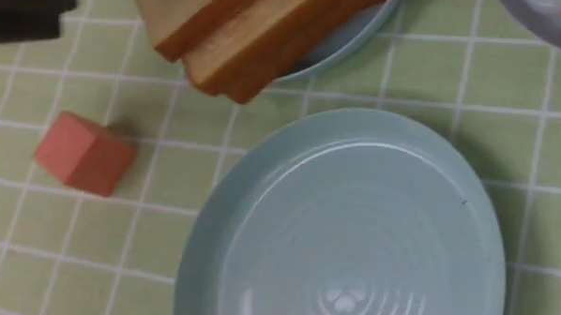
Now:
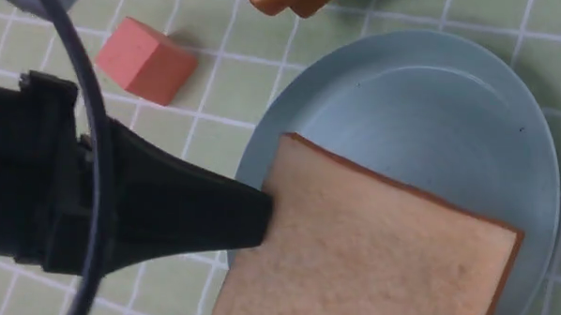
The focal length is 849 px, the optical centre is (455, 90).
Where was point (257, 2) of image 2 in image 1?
[197, 85]
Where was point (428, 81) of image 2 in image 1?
[369, 159]
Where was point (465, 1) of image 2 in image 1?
[402, 78]
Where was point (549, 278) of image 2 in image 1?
out of view
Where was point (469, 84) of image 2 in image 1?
[410, 161]
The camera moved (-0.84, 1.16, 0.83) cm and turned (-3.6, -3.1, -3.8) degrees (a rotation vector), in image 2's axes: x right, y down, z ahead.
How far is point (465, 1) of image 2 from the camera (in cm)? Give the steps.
In image 1: (402, 78)
Lens distortion: small
Corrected for the turn = (402, 78) rotated by (3.6, 3.1, 3.8) degrees = (451, 23)
Parallax in y = 23 - 1 = 22 px
Pixels from centre = 23 - 90 = -67 px
Depth = (focal length * move down - pixels from centre * move ahead) / parallax = (849 * 1.16 - (-67) * 0.83) / 22 = (984.84 - (-55.61)) / 22 = 1040.45 / 22 = 47.3 cm
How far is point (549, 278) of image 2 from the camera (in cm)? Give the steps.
In image 1: out of view, so can't triangulate
Depth ≈ 40.9 cm
